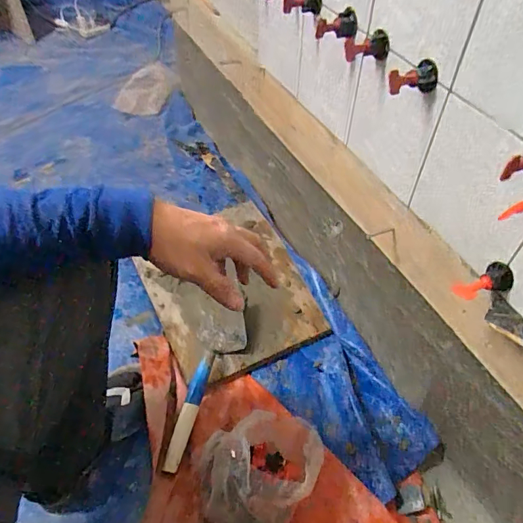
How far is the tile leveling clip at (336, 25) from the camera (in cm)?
52.9
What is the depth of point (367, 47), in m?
0.486
